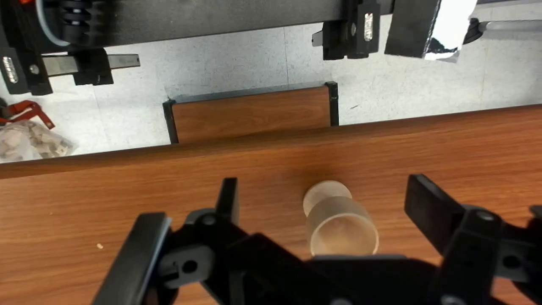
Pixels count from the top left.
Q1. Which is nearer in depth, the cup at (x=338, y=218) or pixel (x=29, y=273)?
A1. cup at (x=338, y=218)

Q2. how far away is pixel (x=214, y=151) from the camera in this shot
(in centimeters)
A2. 25

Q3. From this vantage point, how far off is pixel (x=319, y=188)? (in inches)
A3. 10

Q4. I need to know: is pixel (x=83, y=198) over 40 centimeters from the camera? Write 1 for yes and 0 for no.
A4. 0

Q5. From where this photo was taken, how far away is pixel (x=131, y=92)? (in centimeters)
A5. 105

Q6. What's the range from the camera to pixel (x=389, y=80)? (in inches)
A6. 39

